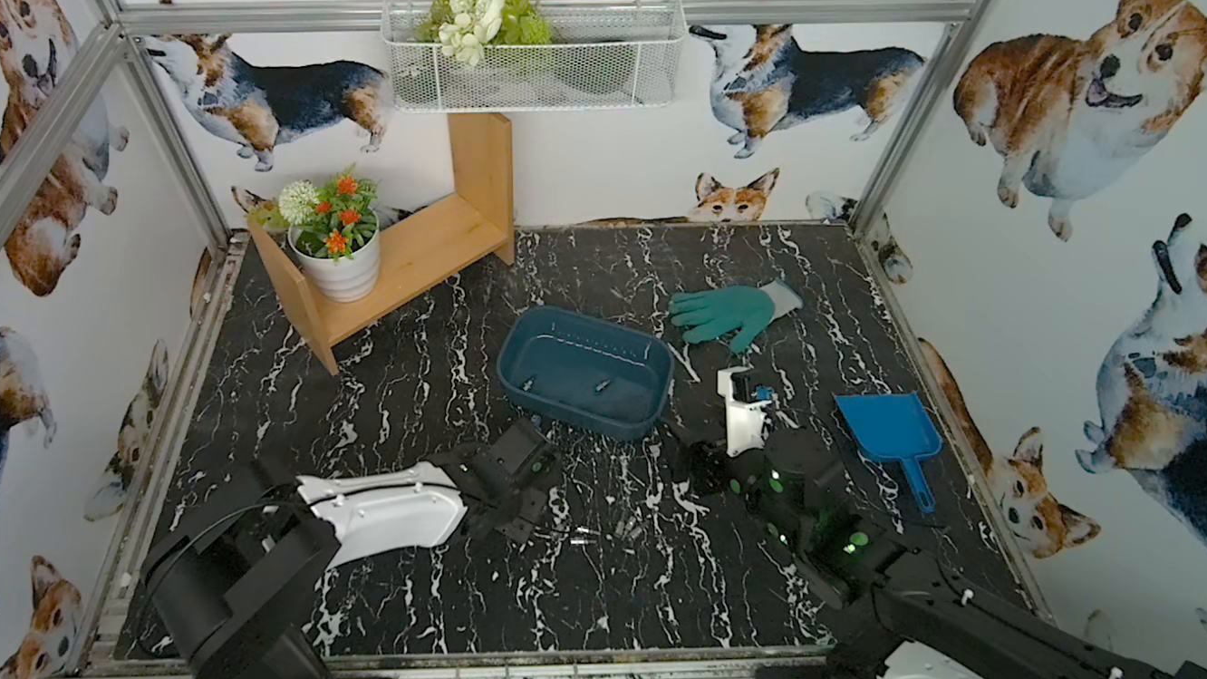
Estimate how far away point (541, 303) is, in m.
1.139
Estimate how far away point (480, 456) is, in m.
0.720
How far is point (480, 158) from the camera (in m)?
1.033
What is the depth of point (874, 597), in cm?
58.7
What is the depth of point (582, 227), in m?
1.275
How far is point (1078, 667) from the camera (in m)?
0.473
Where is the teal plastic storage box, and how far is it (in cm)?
(591, 374), 104.9 cm
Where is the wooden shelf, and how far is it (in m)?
(423, 250), 1.138 m
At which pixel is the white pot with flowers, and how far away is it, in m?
(333, 230), 0.944 m
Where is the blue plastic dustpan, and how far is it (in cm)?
(888, 427), 97.8 cm
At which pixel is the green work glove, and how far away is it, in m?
(705, 315), 1.098 m
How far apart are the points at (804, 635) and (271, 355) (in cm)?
83.6
